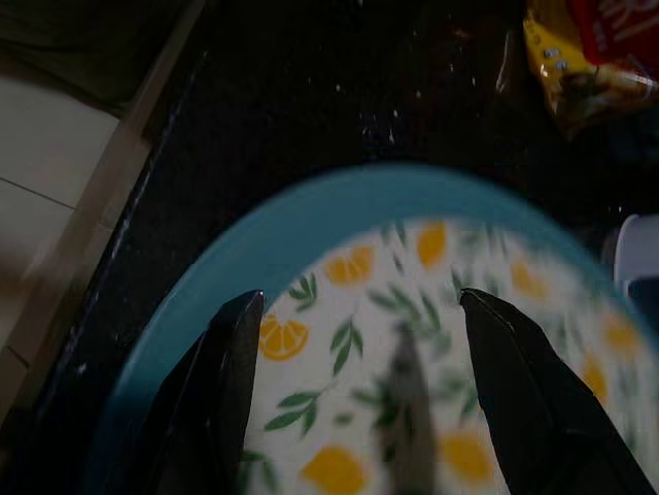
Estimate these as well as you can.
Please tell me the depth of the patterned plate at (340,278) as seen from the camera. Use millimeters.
I'd estimate 130mm.
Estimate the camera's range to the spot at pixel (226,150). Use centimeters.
14.9cm from the camera.
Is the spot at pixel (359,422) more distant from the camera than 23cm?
no
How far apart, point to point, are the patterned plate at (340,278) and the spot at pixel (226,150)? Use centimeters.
I'd say 6.3cm.
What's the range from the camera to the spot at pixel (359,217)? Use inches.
Somewhere near 5.5in.
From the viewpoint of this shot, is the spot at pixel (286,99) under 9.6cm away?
no
